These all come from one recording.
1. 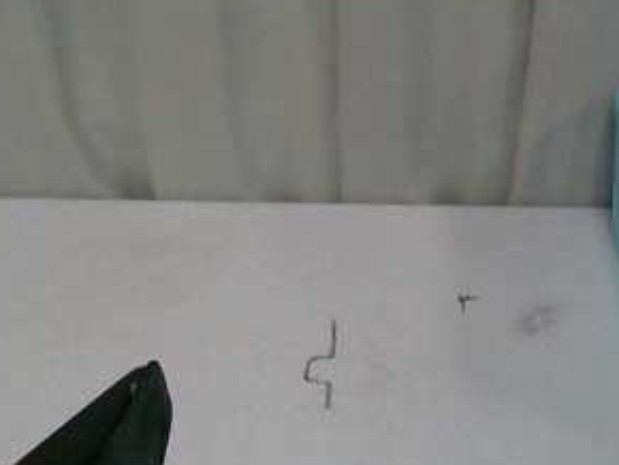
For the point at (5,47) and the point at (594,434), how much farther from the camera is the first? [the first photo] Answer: My estimate is 13 cm.
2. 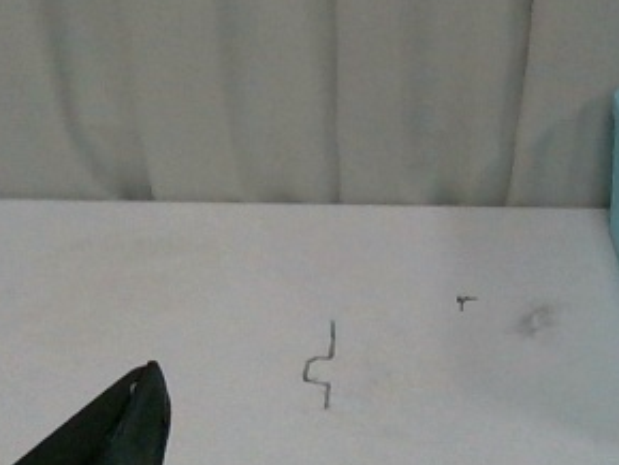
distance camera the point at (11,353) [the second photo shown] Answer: Its depth is about 51 cm.
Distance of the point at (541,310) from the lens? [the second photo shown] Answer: Approximately 50 cm.
